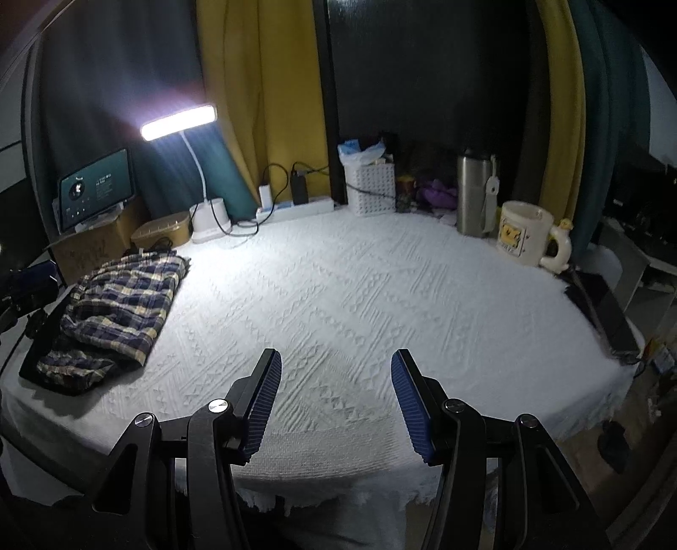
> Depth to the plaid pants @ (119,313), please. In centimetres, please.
29.0 centimetres.
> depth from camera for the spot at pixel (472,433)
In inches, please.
2.4 inches from the camera.
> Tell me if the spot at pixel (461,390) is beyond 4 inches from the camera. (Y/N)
Y.
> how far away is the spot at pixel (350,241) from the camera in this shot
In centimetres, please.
Estimated at 46.6 centimetres.
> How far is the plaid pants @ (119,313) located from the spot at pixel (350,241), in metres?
They're about 0.410 metres apart.
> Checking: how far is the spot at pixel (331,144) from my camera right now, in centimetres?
Somewhere near 54.7 centimetres.
